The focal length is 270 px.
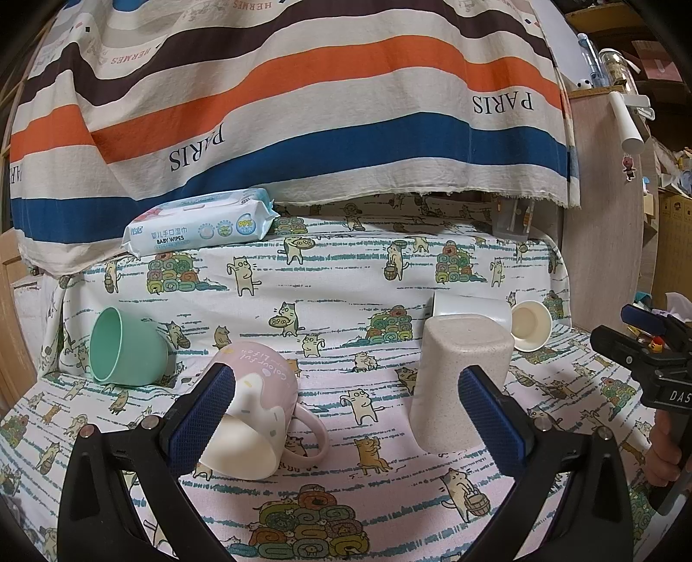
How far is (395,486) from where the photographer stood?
6.18 inches

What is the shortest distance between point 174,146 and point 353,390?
0.43m

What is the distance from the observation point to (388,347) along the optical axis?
36.2 cm

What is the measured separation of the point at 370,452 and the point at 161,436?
184 millimetres

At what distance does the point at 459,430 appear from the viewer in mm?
173

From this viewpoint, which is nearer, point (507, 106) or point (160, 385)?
point (160, 385)

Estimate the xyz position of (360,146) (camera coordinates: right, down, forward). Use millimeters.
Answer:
(24, -203, 341)

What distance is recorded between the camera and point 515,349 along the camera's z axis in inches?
13.56

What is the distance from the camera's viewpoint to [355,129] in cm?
33.0

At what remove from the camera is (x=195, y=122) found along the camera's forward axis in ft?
1.02

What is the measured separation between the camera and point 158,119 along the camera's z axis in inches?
10.32

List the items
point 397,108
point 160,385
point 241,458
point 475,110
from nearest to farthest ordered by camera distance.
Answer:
point 241,458 < point 160,385 < point 397,108 < point 475,110

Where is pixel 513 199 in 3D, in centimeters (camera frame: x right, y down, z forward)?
(29.4, -15.5, 37.7)

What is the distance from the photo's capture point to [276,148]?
13.30 inches

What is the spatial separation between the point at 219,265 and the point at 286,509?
0.900ft

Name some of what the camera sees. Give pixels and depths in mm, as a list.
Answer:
- green cup (128, 346): 217 mm
- pink mug (255, 410): 148 mm
- beige cup (441, 384): 171 mm

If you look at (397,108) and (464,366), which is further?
(397,108)

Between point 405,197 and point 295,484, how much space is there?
50.3cm
